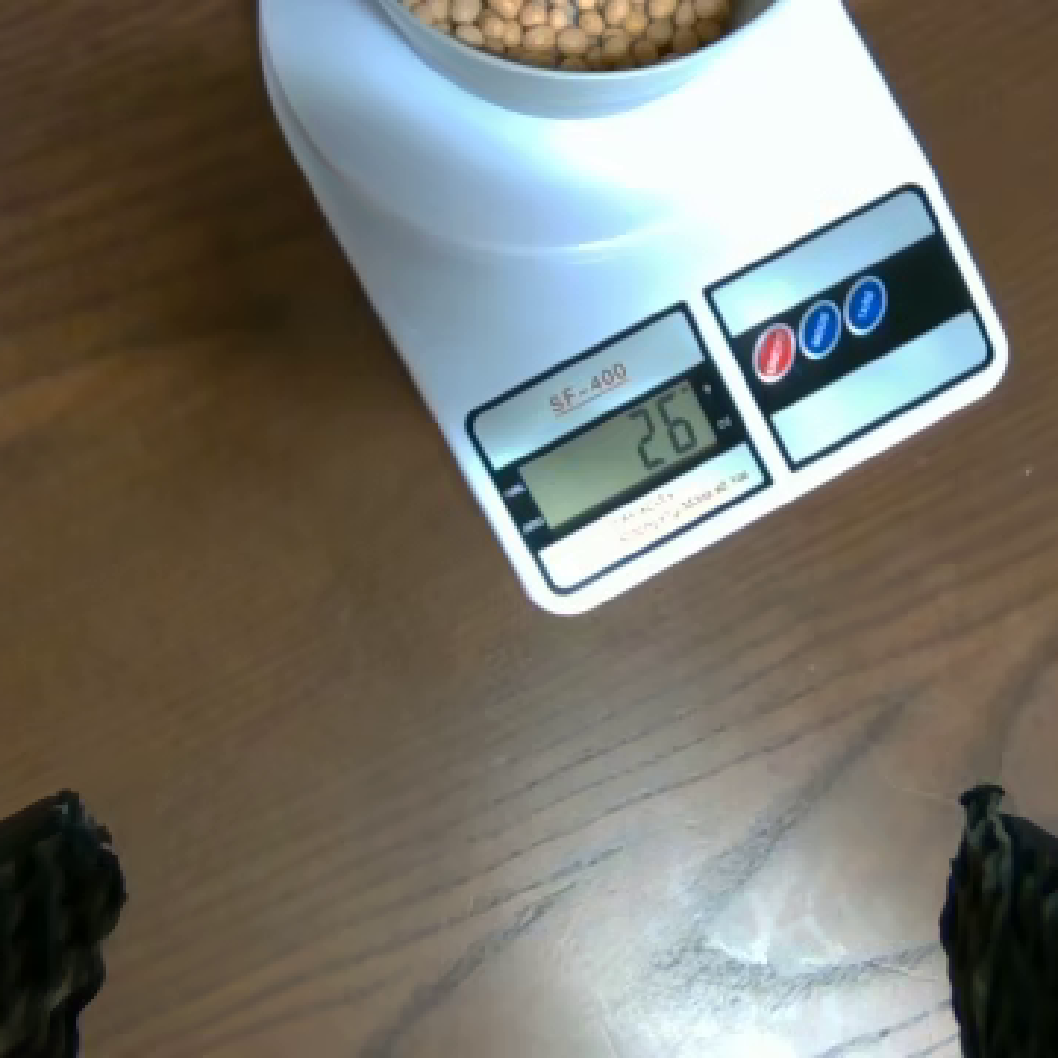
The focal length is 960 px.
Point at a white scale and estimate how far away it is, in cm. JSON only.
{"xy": [671, 283], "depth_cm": 25.5}
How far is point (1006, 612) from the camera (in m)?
0.28
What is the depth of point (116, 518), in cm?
26.8
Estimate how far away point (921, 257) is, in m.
0.26
